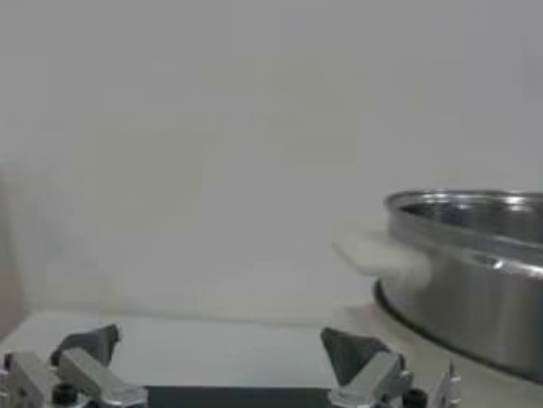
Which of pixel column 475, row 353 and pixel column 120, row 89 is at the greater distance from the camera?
pixel column 120, row 89
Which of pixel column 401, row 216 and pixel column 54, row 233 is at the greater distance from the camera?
pixel column 54, row 233
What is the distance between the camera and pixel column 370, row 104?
70.7 cm
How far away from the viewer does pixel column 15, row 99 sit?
69.3 cm
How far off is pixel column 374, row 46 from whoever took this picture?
69.7 cm
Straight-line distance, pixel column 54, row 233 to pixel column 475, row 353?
57.9 cm
